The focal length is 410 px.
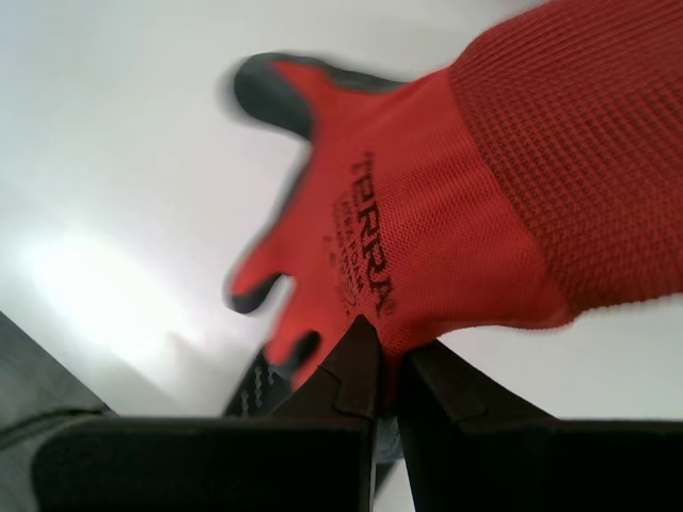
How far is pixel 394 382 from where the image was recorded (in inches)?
3.54

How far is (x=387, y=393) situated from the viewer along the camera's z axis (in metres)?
0.091

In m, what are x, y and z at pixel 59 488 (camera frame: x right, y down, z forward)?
(-0.025, 0.020, 0.035)

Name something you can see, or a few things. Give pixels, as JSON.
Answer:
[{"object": "glove", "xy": [427, 224]}]

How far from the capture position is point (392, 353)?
88mm

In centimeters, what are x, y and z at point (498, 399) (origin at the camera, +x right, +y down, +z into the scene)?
(2.3, 2.2, 6.3)

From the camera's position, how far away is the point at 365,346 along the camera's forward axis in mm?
85

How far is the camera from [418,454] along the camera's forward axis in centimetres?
7.5

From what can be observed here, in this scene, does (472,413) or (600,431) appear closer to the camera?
(600,431)

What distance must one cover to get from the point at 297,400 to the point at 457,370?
2.9 centimetres

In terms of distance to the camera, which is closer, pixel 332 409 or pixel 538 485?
pixel 538 485

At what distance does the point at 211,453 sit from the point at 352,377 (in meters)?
0.038

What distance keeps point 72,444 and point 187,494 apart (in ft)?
0.035

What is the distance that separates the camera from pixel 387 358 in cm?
8.9

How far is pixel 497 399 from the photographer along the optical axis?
0.206 feet

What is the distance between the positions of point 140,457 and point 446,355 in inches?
2.29

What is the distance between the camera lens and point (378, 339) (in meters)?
0.089
